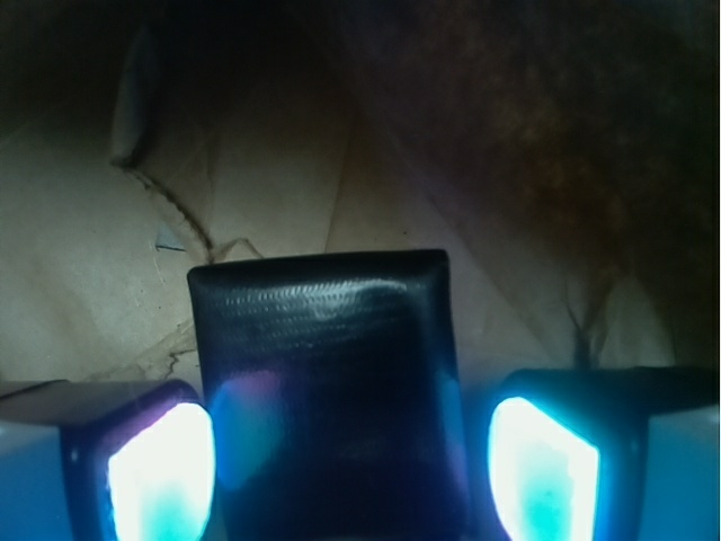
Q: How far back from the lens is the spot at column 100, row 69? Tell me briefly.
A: About 92 mm from the camera.
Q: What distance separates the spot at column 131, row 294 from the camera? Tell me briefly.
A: Its depth is about 91 mm.
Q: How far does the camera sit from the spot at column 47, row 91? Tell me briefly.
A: It's roughly 90 mm from the lens.
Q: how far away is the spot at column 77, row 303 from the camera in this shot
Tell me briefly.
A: Looks like 89 mm.
